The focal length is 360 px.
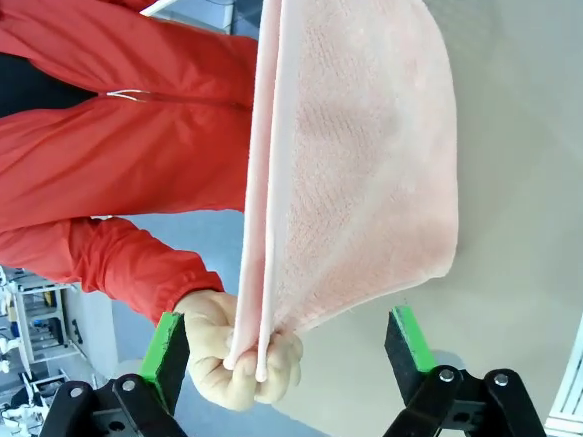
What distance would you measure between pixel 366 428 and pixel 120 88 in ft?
2.544

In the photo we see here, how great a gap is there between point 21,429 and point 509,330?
569.6 centimetres

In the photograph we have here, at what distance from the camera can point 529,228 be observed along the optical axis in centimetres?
47.3

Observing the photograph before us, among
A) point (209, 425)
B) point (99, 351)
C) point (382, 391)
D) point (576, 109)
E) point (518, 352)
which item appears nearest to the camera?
point (576, 109)

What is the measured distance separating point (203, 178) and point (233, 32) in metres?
1.750

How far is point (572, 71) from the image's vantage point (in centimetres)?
40.4

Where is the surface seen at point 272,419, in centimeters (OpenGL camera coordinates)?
(-11.7, -125.9, -203.4)

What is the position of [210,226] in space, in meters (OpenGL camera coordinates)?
(-0.501, -0.050, -2.206)

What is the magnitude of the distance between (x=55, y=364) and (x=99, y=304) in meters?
1.951

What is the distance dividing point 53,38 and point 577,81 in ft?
2.569

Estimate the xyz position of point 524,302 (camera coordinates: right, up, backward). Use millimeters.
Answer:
(367, -132, -479)

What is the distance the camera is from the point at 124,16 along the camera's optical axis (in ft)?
1.483

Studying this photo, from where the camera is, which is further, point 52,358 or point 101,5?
point 52,358

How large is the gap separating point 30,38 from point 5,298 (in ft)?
15.112

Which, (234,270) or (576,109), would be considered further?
(234,270)

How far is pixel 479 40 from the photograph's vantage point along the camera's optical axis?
0.492 meters

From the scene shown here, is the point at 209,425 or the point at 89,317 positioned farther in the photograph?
the point at 89,317

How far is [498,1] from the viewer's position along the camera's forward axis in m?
0.459

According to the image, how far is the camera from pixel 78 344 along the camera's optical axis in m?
4.122

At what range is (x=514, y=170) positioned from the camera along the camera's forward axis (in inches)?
18.98

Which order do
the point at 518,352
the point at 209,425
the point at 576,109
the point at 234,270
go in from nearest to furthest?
the point at 576,109, the point at 518,352, the point at 234,270, the point at 209,425

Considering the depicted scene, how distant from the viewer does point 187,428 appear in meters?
2.628

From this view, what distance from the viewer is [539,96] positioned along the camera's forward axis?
445 mm
